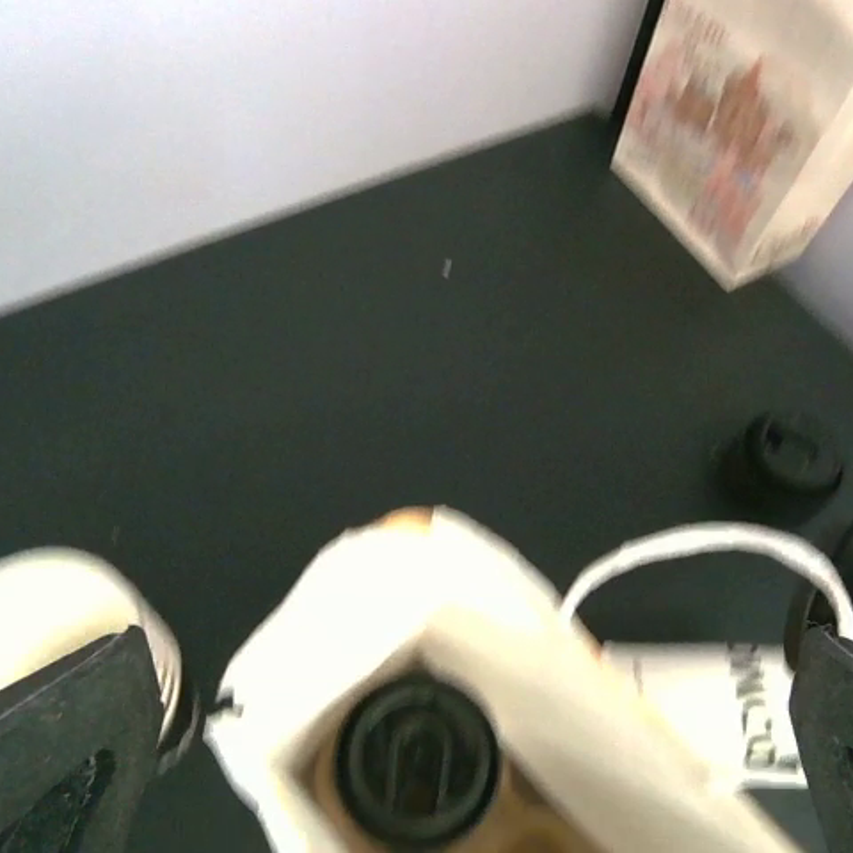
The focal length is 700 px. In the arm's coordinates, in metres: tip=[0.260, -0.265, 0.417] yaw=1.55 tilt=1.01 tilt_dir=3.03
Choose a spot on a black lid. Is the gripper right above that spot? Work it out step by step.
Black lid: at (420, 754)
Spot straight below the gripper: (393, 806)
Error right in the image ≈ 0.012 m
Error up in the image ≈ 0.023 m
Image right, in the arm's axes = (cos(yaw), sin(yaw)) = (cos(1.55), sin(1.55)) = (0.021, 1.000)
Image up, in the arm's axes = (-sin(yaw), cos(yaw)) = (-1.000, 0.021)
Move = error right * image right + error up * image up = 0.012 * (0.021, 1.000) + 0.023 * (-1.000, 0.021) = (-0.023, 0.012) m
Goal = tip + move = (0.260, -0.265) + (-0.023, 0.012) = (0.237, -0.253) m
Length of the move = sqrt((-0.023)^2 + 0.012^2) = 0.026 m
Lined up (within 0.02 m)? 0.026 >= 0.02, so no
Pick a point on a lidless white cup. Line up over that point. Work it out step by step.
Lidless white cup: at (39, 603)
Spot straight below the gripper: (393, 806)
Error right in the image ≈ -0.169 m
Error up in the image ≈ 0.077 m
Image right, in the arm's axes = (cos(yaw), sin(yaw)) = (cos(1.55), sin(1.55)) = (0.021, 1.000)
Image up, in the arm's axes = (-sin(yaw), cos(yaw)) = (-1.000, 0.021)
Move = error right * image right + error up * image up = -0.169 * (0.021, 1.000) + 0.077 * (-1.000, 0.021) = (-0.081, -0.167) m
Goal = tip + move = (0.260, -0.265) + (-0.081, -0.167) = (0.179, -0.432) m
Length of the move = sqrt((-0.081)^2 + (-0.167)^2) = 0.186 m
Lined up before moving (within 0.02 m)? 0.186 >= 0.02, so no
